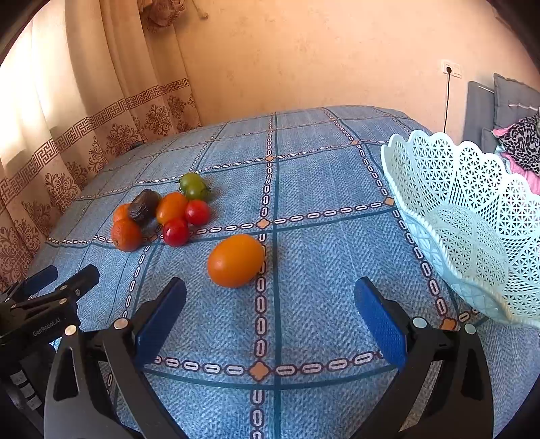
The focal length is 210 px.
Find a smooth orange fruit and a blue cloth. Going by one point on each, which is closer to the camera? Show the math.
Smooth orange fruit: at (235, 261), depth ≈ 14.2 cm
Blue cloth: at (280, 357), depth ≈ 11.0 cm
Compare the depths: 11.0 < 14.2
Answer: blue cloth
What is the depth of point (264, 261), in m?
0.169
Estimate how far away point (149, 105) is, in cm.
62.3
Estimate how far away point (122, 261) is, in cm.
19.3
